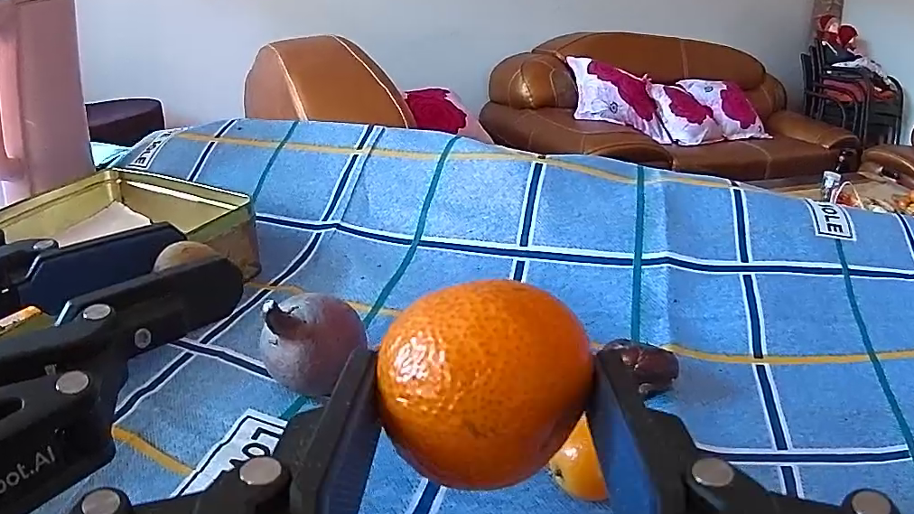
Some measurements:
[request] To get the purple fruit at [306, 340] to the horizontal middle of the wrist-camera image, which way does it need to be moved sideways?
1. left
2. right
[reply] 2. right
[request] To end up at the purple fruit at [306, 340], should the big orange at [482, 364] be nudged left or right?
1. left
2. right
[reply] 1. left
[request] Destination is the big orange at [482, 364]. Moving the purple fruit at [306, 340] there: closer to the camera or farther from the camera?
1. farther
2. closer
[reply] 2. closer
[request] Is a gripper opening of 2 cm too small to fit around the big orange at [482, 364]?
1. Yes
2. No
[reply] 1. Yes
